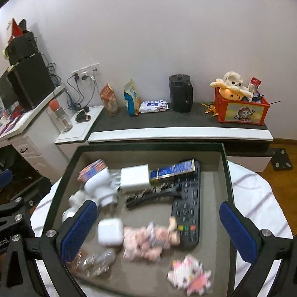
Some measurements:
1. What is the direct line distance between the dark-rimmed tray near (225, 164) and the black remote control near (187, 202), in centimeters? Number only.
8
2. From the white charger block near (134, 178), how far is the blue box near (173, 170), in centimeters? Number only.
7
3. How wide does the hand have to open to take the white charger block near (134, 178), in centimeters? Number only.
5
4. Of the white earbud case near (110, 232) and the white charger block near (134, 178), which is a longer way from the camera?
white charger block
